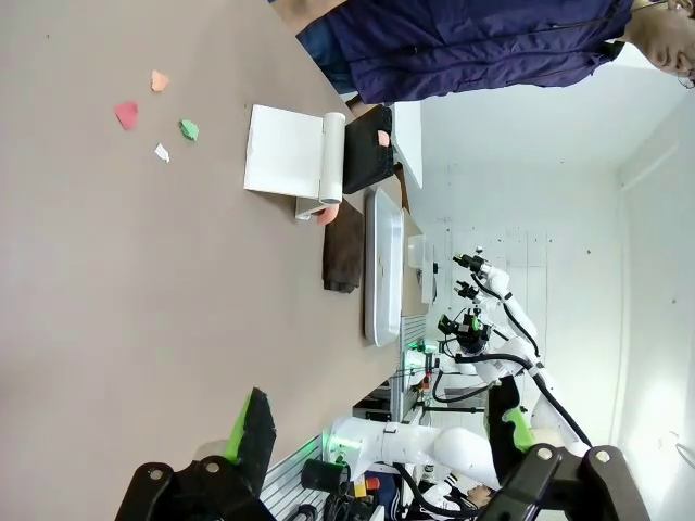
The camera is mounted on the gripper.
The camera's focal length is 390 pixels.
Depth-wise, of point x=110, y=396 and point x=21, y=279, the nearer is point x=21, y=279.
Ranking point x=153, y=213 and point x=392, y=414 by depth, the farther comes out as point x=392, y=414.
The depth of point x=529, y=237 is 349.5 cm.
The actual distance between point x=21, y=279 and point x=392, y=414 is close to 222.1 cm.
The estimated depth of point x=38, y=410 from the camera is 17.8 cm.
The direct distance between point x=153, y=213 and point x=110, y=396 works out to 14.5 cm.
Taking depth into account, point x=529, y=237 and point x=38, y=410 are 385.8 cm apart.
